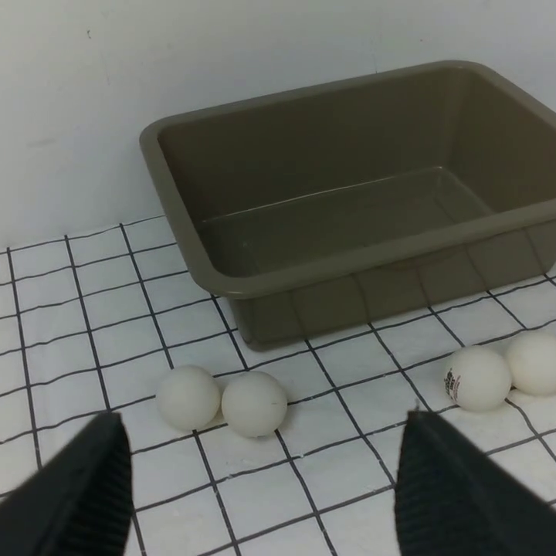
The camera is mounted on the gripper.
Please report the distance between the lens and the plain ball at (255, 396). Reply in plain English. 16.5 in.
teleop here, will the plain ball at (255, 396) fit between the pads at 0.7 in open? No
